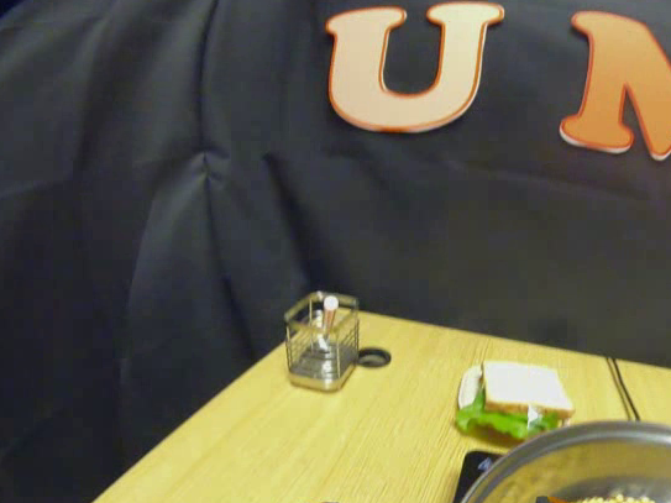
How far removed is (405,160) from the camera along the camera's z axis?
632 mm

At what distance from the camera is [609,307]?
500 millimetres

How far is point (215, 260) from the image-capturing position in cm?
77.1

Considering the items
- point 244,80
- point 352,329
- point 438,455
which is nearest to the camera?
point 438,455

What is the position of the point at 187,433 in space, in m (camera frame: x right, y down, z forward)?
(-0.176, 0.211, 0.374)

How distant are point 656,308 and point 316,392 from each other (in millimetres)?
534

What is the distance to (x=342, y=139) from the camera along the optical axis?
26.94 inches

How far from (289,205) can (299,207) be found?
0.083 ft

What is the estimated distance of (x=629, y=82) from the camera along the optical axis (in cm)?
42.3

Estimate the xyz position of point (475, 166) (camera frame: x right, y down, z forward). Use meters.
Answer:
(0.206, -0.158, 0.576)

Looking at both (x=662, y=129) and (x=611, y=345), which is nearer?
(x=662, y=129)

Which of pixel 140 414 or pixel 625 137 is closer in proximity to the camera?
pixel 625 137

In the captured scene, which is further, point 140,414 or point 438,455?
point 140,414

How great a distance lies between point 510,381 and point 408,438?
15.3 cm

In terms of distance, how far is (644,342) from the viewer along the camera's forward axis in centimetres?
47.5

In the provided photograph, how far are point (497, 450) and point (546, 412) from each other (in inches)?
3.09

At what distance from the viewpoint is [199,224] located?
74.0 cm

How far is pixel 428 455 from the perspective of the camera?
34.0 cm

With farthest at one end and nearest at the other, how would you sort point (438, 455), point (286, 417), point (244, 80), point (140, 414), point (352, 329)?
point (244, 80), point (140, 414), point (352, 329), point (286, 417), point (438, 455)

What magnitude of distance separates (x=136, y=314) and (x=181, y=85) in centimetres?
50.6

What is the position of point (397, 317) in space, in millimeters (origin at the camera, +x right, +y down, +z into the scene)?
(111, 134, 696)

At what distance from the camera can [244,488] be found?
29.7 cm

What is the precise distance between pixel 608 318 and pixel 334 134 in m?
0.587
